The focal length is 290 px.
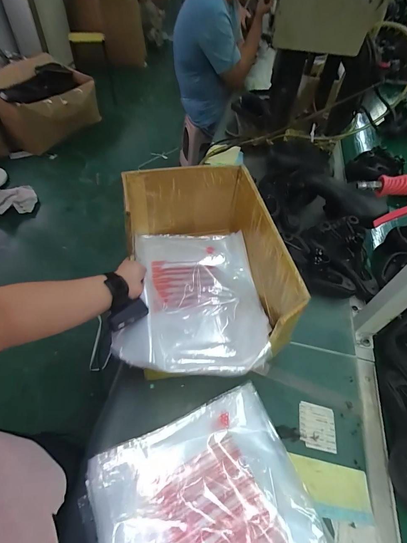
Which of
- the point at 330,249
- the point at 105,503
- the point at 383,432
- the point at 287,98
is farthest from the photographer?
the point at 287,98

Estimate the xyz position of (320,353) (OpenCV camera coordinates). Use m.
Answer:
(0.262, 0.185, 0.645)

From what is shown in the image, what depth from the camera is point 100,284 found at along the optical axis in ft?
1.613

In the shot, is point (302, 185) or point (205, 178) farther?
point (302, 185)

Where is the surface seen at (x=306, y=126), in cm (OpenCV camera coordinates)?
(39.4, -55.5, 110.2)

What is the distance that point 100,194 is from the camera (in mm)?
1888

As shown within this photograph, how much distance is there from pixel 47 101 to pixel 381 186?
2229mm

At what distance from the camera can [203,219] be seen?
0.801 m

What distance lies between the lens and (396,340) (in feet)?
2.109

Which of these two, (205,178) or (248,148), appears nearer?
(205,178)

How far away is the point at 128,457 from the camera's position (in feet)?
1.610

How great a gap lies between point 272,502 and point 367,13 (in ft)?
3.710

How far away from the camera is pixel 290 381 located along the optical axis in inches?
23.89

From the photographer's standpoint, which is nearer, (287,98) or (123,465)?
(123,465)

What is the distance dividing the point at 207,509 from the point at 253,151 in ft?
3.487

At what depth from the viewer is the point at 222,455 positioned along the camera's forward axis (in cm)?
50.5

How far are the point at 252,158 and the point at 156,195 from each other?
52.9cm

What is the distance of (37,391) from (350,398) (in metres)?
1.156

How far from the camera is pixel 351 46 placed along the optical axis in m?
0.850

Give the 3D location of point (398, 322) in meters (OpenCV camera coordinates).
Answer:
(0.441, 0.115, 0.655)

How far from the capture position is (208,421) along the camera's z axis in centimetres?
53.4

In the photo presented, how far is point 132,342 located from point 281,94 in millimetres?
1035

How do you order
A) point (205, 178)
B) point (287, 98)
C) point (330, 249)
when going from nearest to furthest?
point (205, 178) < point (330, 249) < point (287, 98)
